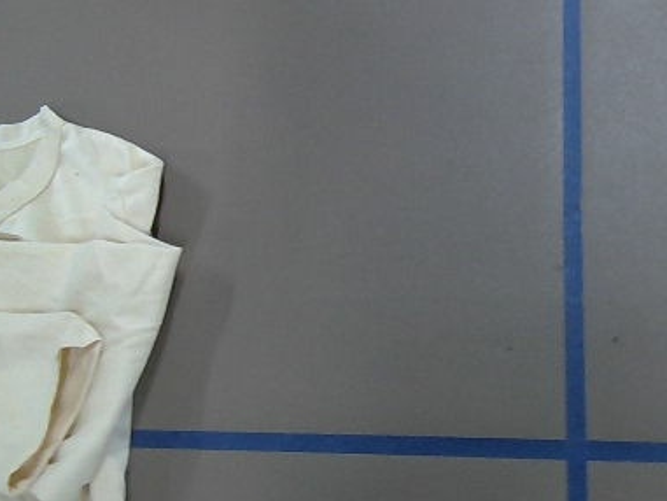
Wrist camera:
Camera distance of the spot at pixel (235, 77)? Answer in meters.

0.507 metres.

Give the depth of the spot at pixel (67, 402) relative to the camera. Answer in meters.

0.449 metres.

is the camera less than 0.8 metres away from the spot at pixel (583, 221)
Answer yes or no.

Yes.

